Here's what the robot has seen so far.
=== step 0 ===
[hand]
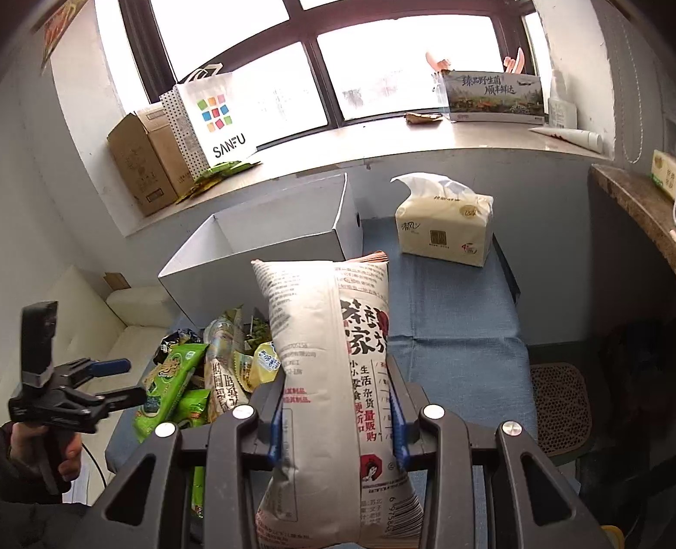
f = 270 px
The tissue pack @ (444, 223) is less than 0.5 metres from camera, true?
yes

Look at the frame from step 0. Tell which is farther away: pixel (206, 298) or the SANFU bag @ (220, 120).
The SANFU bag @ (220, 120).

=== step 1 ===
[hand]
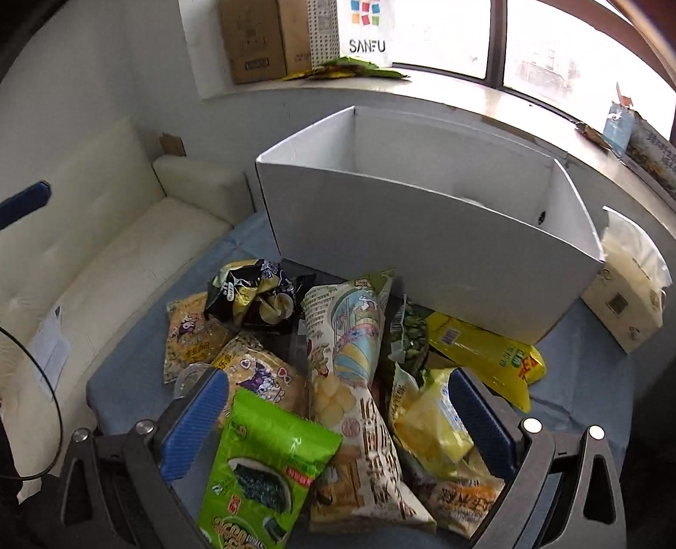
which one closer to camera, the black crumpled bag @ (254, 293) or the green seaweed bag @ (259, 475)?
The closer one is the green seaweed bag.

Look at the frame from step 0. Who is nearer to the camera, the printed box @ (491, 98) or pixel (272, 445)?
The closer one is pixel (272, 445).

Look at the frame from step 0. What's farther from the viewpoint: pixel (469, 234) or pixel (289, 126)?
Pixel (289, 126), by depth.

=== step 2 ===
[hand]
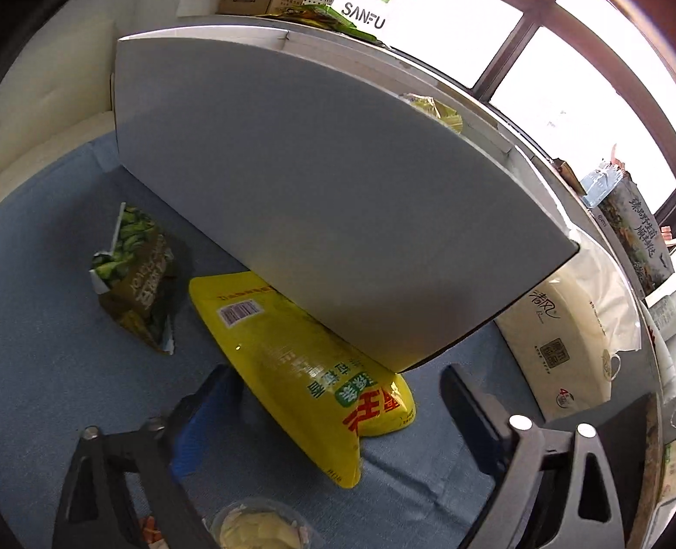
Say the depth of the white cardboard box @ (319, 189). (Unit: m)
I'd estimate 0.095 metres.

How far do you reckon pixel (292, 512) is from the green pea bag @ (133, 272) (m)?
Close to 0.133 metres.

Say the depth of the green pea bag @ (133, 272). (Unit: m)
The depth is 0.093 metres.

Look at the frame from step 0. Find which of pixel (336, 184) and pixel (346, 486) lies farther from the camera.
The farther one is pixel (336, 184).

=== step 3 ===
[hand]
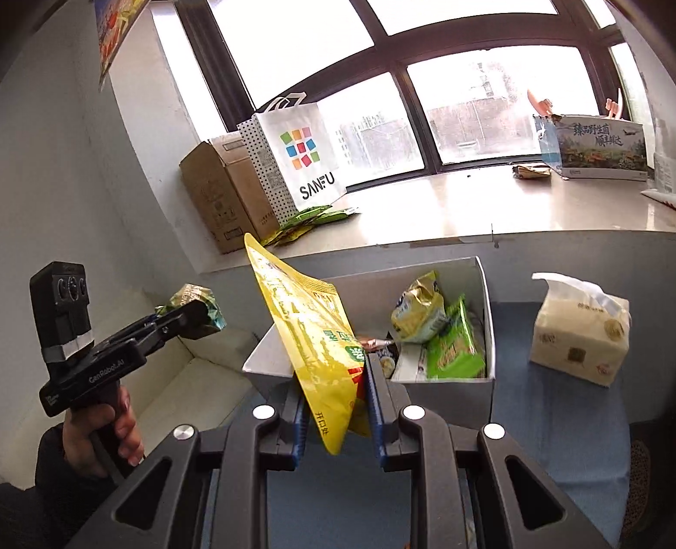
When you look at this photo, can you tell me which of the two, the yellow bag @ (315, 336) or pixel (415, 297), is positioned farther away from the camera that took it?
Probably pixel (415, 297).

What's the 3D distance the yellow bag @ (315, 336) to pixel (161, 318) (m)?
Looks like 0.145 metres.

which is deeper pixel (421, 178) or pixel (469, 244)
It would be pixel (421, 178).

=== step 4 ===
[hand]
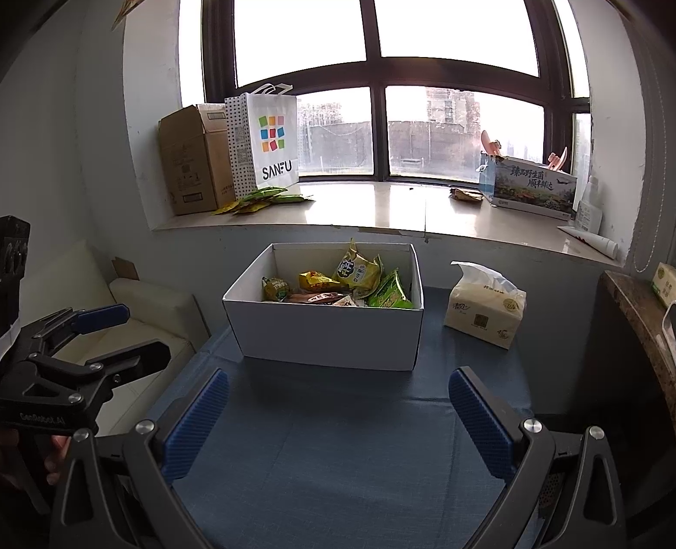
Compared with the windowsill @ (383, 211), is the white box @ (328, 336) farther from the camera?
no

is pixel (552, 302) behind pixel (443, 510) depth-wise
yes

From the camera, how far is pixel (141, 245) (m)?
That's 0.852 metres.

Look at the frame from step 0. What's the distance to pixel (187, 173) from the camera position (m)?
0.803 metres.

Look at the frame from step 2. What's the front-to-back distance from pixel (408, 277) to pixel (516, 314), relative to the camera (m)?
Depth difference is 0.091 metres.

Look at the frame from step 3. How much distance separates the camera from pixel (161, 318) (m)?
It's roughly 0.172 metres from the lens.

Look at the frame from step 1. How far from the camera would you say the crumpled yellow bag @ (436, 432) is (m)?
I'd estimate 0.126 metres.

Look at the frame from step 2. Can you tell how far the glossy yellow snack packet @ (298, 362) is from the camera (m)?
0.112 metres or so.

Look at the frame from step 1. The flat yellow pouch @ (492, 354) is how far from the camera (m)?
Approximately 0.184 metres.

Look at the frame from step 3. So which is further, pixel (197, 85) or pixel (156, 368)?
Farther: pixel (156, 368)

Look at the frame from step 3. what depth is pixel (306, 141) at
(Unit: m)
Close to 0.857 metres.

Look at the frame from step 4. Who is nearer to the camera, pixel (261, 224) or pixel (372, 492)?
Pixel (372, 492) is nearer the lens.

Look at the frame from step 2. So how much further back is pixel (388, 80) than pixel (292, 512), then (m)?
I'd say 0.127 metres.

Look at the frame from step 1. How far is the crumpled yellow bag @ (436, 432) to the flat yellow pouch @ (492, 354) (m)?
About 0.095 metres.

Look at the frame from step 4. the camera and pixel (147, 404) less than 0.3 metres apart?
no

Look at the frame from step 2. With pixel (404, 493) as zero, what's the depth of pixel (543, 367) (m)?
Around 0.063 metres, I think.

